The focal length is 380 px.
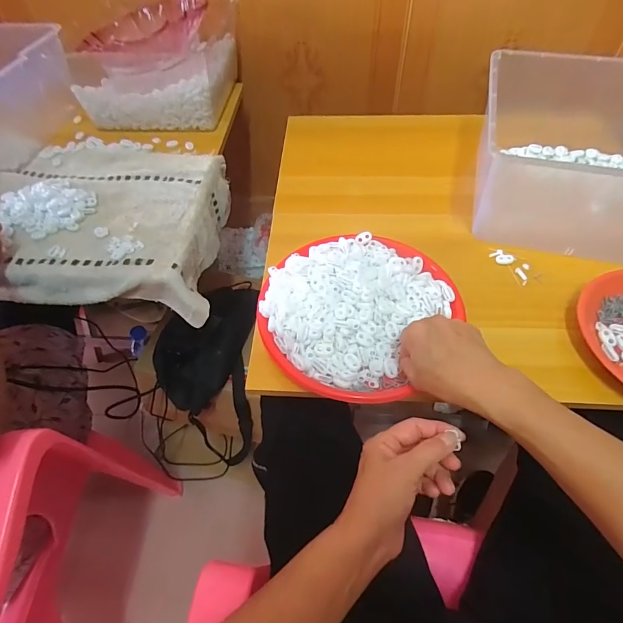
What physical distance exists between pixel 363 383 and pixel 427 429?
9.3 cm

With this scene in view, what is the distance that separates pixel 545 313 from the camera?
49.0 centimetres

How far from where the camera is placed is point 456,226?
0.589 metres

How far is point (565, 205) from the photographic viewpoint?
1.802ft

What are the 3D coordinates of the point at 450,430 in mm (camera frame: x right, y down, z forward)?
(124, 107, 345)

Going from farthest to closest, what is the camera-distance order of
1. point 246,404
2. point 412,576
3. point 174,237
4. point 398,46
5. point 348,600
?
point 398,46 → point 246,404 → point 174,237 → point 412,576 → point 348,600

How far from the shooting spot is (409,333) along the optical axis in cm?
37.8

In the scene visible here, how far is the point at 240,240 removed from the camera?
1.177 meters

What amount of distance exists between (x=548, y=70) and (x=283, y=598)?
752 millimetres

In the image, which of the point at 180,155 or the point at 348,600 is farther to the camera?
the point at 180,155

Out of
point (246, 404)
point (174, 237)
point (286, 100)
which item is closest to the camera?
point (174, 237)

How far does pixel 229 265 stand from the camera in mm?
1127

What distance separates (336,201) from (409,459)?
426 mm

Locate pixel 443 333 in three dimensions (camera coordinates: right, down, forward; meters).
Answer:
(0.125, 0.021, 0.366)

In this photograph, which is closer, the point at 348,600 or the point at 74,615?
the point at 348,600

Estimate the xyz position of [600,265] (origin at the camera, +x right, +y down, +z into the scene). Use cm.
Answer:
(37.9, -6.0, 51.3)

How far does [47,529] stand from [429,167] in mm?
767

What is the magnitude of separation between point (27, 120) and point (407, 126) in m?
0.666

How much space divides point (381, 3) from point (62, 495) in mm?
998

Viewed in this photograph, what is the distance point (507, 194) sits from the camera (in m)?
0.553

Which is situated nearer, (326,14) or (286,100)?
(326,14)

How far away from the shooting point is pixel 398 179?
644 mm

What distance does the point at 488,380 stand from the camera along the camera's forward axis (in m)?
0.316
